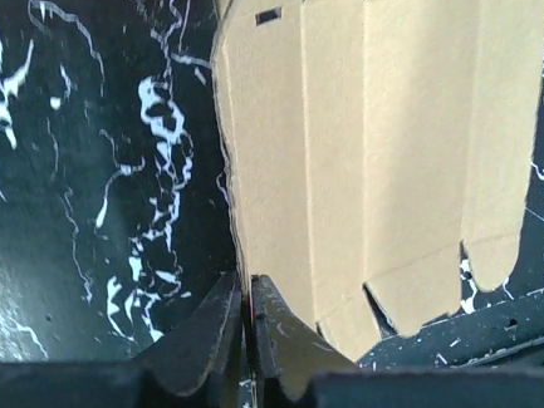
1. From the camera's point of view, is the spot at pixel (158, 278) more than 20 cm away?
yes
2. What's the z-distance of the spot at pixel (140, 256) from the camera (cm)? Number only.
29.8
3. please estimate depth for the spot at pixel (69, 274)
(Unit: cm) Number only.
28.6
